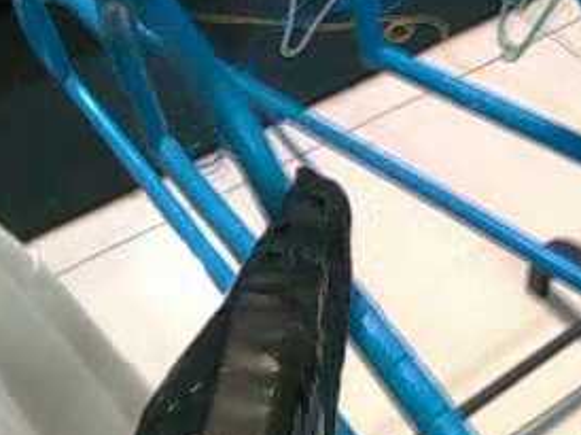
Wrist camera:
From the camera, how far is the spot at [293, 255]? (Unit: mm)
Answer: 86 millimetres
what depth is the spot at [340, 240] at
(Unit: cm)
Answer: 9.4 centimetres
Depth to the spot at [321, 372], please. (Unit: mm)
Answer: 79 millimetres
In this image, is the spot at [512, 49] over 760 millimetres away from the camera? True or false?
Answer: True
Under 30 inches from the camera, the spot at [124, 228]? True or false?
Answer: False
